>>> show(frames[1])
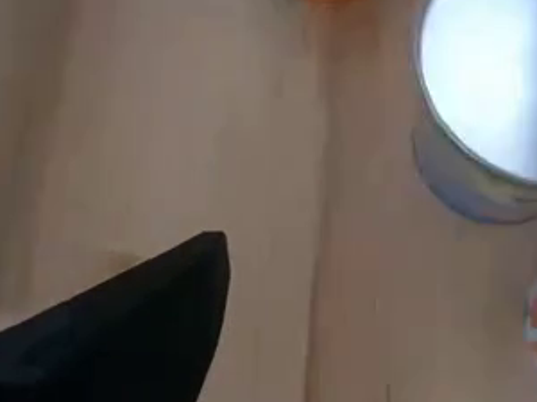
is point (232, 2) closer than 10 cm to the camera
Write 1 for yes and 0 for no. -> 0
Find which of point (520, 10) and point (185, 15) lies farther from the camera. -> Point (185, 15).
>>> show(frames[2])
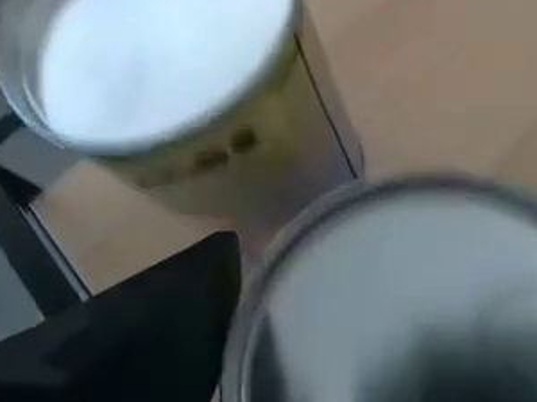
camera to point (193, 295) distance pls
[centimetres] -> Approximately 8.9 cm.
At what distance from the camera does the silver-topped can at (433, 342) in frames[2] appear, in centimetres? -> Approximately 7.9 cm.
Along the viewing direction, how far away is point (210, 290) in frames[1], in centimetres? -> Approximately 10.0 cm.
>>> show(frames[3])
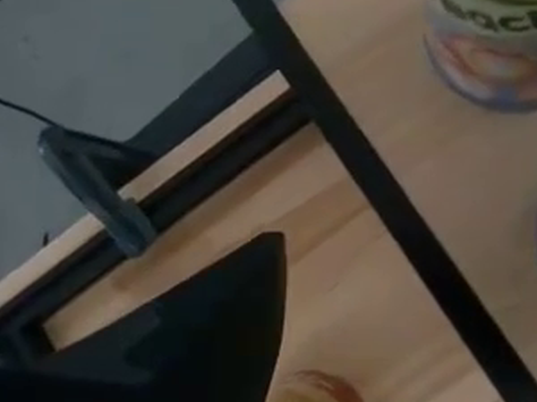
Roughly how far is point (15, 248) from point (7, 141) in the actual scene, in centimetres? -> Approximately 25.3 cm.
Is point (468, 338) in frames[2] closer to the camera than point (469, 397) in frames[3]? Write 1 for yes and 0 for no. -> 1
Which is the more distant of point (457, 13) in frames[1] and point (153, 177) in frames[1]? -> Point (153, 177) in frames[1].
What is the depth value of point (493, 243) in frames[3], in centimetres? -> Approximately 19.1 cm.
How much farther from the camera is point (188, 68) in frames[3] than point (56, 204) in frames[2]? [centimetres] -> 110.0 cm.
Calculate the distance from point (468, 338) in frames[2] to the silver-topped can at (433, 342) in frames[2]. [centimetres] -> Approximately 0.5 cm.
